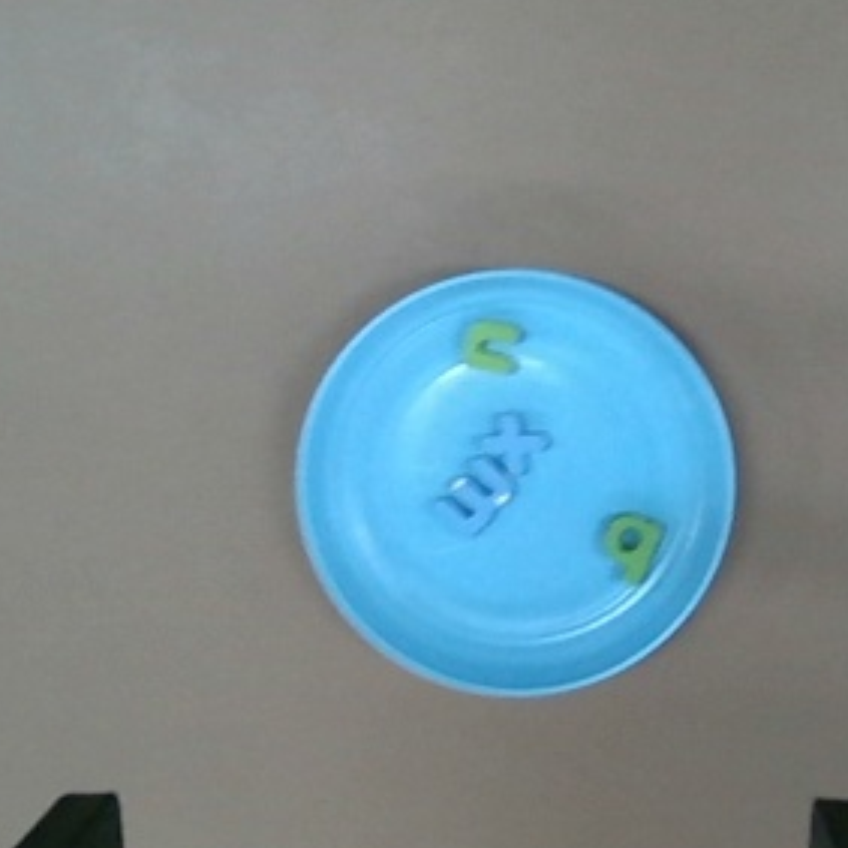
Query: Estimate how far from the lens the blue plate near (518, 458) is. (in centimeters) Just the number.
Result: 54.6
Query: For my lab report, what is the width of the blue plate near (518, 458) (centimeters)? Just the number.
Result: 19.9
